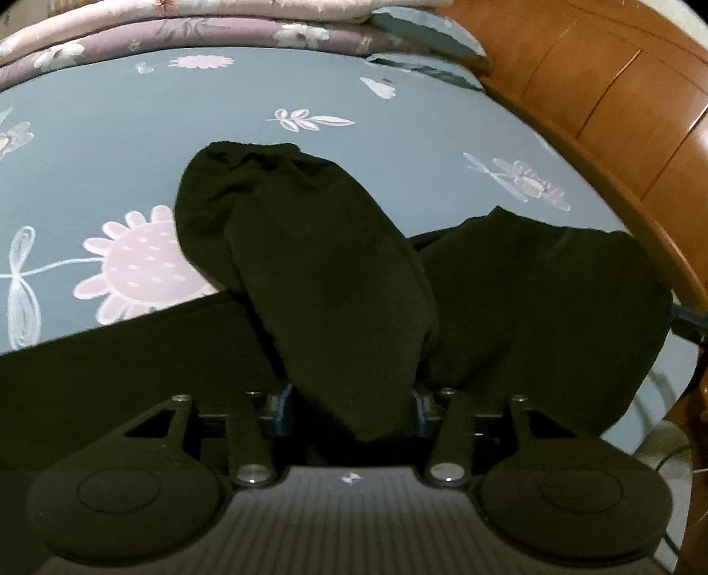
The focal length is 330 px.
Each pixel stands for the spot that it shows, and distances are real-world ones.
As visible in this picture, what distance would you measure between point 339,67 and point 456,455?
0.850 metres

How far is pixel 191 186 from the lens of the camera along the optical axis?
25.1cm

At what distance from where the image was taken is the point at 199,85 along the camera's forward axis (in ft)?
1.454

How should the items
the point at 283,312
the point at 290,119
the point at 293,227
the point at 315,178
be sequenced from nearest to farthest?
1. the point at 283,312
2. the point at 293,227
3. the point at 315,178
4. the point at 290,119

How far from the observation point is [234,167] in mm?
269

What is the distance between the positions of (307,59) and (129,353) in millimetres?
801

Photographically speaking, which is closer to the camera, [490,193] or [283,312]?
[283,312]

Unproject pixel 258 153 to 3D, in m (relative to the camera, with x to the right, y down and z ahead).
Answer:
(-0.085, -0.135, 0.277)

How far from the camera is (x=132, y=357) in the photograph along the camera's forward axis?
16.6cm

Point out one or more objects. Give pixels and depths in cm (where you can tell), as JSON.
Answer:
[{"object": "wooden headboard", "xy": [619, 102]}, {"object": "bed", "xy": [265, 89], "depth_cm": 46.9}]

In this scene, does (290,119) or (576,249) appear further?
(290,119)

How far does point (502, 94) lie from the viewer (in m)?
0.855

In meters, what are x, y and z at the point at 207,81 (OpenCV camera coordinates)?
(-0.257, -0.390, 0.456)

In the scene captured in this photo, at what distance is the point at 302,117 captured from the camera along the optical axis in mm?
419

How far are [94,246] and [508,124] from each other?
0.925 metres

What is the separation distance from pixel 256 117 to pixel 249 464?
450 mm

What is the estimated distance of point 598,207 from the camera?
568 millimetres

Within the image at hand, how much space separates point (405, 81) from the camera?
71.9 cm
